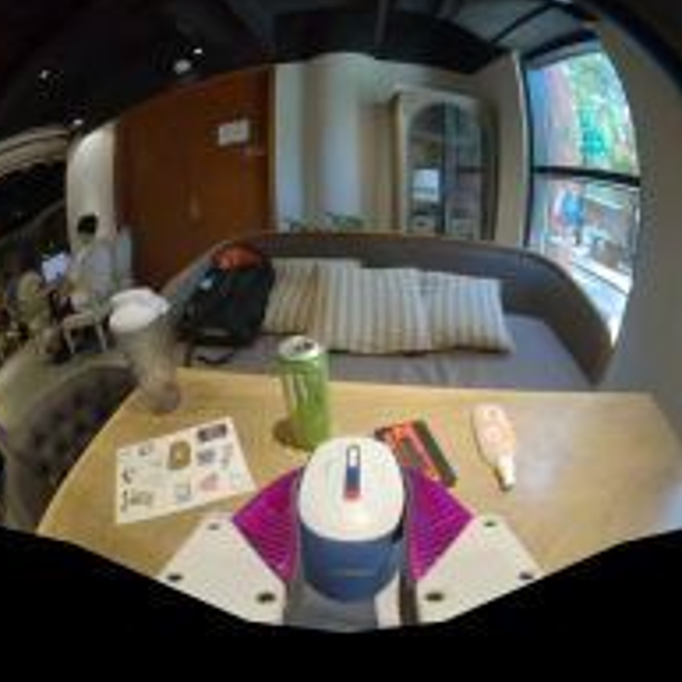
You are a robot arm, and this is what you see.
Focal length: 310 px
The printed sheet seen at (185, 468) has a depth from the camera of 0.379 m.
Looking through the camera, the wooden table seen at (570, 489) is about 0.305 m away.
As the crow flies, the printed sheet seen at (185, 468) to the wooden table seen at (570, 489) is 0.558 m.
The estimated depth of the green can seen at (305, 390) from the camera is 0.367 m.
